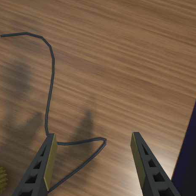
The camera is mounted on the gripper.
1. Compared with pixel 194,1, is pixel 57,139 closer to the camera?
Yes.
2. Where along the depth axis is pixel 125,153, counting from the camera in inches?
~9.4 inches.
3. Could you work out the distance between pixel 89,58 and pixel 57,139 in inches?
~5.2 inches.
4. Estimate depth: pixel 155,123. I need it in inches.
~9.7 inches.
